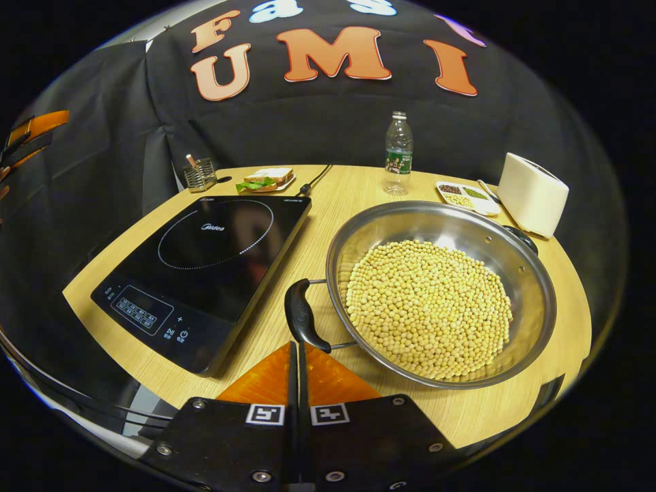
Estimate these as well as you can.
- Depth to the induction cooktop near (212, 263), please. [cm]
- 25.2cm
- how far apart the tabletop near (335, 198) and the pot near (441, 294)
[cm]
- 34.1cm
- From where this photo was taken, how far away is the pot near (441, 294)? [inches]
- 9.8in
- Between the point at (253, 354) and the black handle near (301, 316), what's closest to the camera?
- The black handle near (301, 316)
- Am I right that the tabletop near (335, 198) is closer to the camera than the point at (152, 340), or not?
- No
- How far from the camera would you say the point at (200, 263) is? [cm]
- 25.2cm
